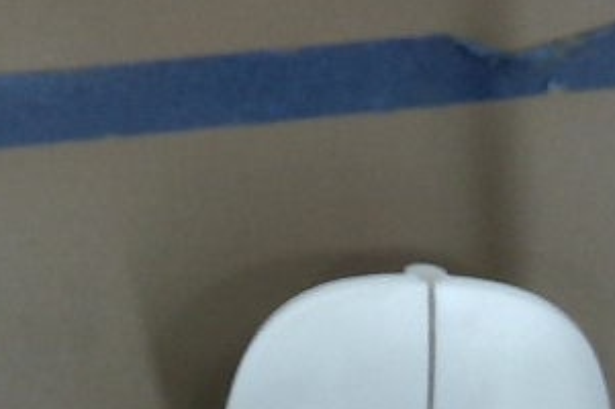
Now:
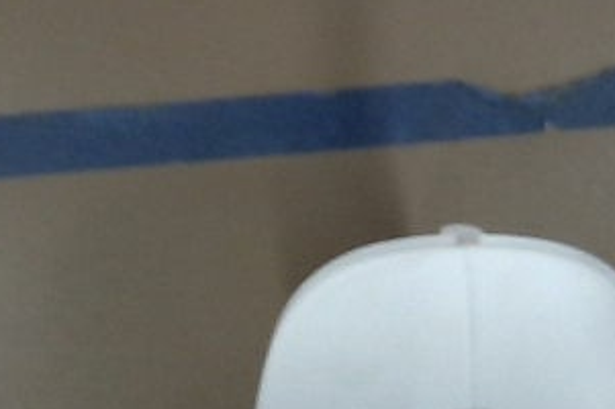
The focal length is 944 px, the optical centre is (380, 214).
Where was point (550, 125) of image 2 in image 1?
[555, 86]
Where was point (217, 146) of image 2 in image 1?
[159, 116]
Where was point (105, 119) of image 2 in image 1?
[23, 86]
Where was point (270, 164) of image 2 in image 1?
[224, 137]
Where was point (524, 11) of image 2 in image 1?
out of view
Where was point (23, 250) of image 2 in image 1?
out of view
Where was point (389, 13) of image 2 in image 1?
out of view
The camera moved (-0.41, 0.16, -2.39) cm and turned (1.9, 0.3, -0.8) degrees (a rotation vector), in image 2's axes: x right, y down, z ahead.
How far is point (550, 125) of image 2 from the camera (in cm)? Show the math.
In image 1: (555, 86)
Lens distortion: small
Corrected for the turn = (555, 86) rotated by (-1.9, -0.3, 0.8) degrees = (551, 120)
Disparity in y = 120 - 125 = -5 px, too small to triangulate
Depth ≈ 15.7 cm
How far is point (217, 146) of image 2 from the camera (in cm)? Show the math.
In image 1: (159, 116)
Lens distortion: small
Corrected for the turn = (159, 116) rotated by (-1.9, -0.3, 0.8) degrees = (156, 144)
Disparity in x = 156 - 217 = -61 px
Pixels from centre = 156 - 380 = -224 px
Depth = (focal length · move right - pixels from centre · move ahead) / disparity = (944 · (-0.41) - (-224) · (-2.39)) / (-61) = (-387.04 - 535.36) / (-61) = -922.4 / (-61) = 15.1 cm
